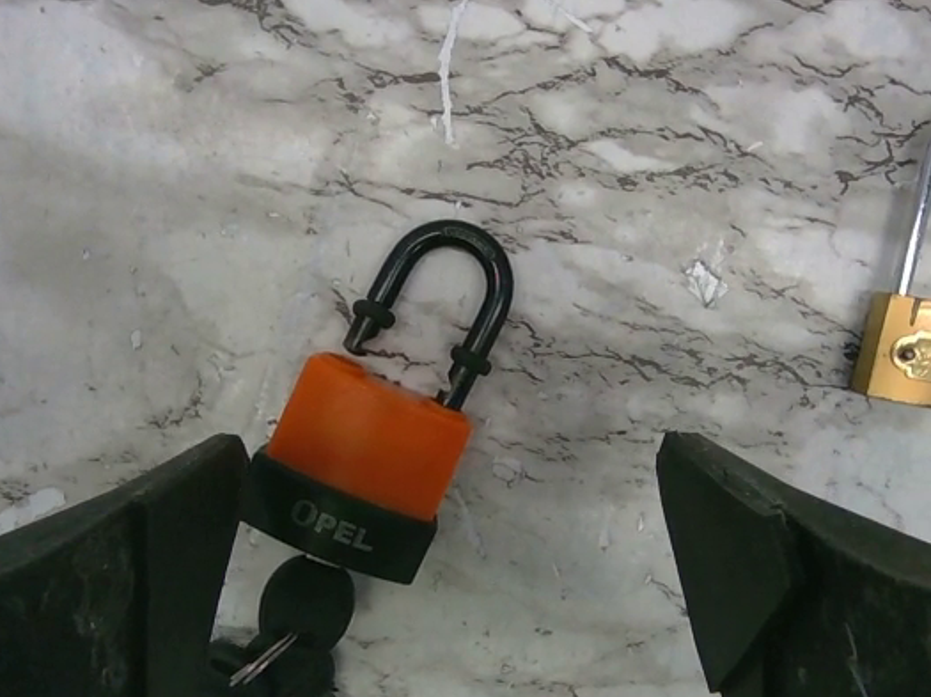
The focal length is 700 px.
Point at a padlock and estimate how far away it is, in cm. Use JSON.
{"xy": [928, 350], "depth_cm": 16.7}
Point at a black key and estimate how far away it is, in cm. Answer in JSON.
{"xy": [309, 596], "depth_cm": 16.9}
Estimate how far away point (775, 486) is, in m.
0.109
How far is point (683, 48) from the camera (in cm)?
16.6
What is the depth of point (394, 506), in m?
0.160
